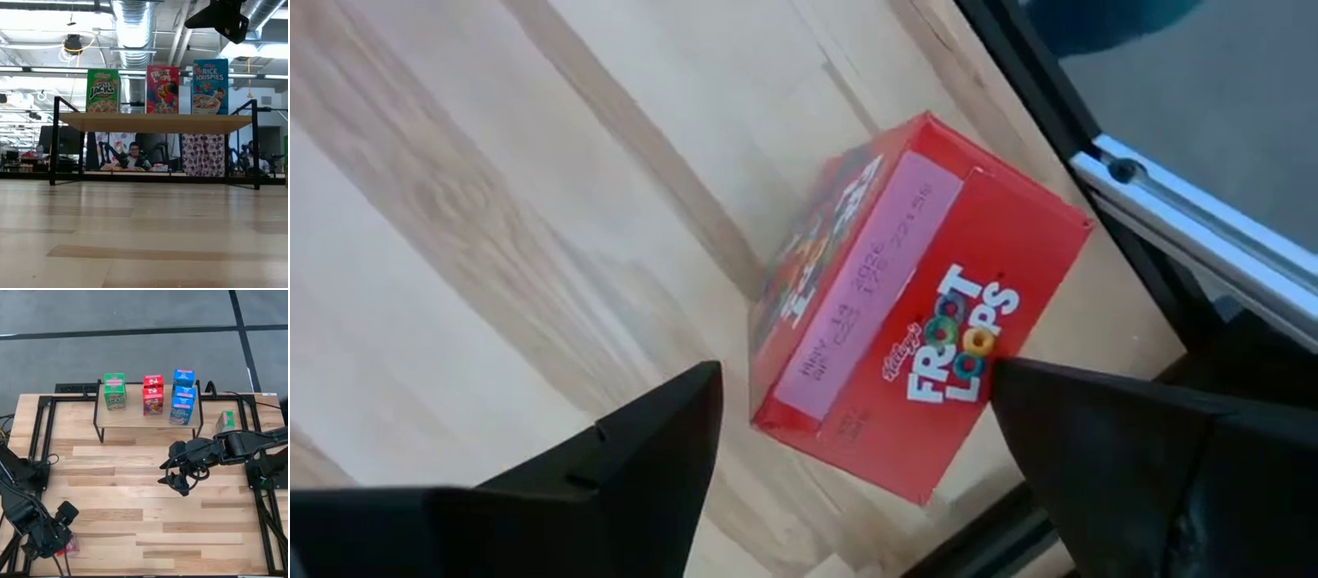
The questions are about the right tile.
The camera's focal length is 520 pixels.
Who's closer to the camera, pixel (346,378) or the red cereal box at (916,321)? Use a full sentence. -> In this photo, of pixel (346,378) and the red cereal box at (916,321), the one closer to the camera is the red cereal box at (916,321).
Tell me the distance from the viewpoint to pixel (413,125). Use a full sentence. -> Along the camera's viewing axis, pixel (413,125) is 19.8 centimeters out.
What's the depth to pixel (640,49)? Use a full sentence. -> Pixel (640,49) sits 20.2 centimeters from the camera.
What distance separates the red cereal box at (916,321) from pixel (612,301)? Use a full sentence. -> A string stretched from the red cereal box at (916,321) to pixel (612,301) would measure 15.3 centimeters.
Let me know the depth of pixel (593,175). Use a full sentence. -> The estimated depth of pixel (593,175) from the camera is 20.7 centimeters.
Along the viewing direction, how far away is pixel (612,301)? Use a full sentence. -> From the lens, pixel (612,301) is about 21.4 centimeters away.
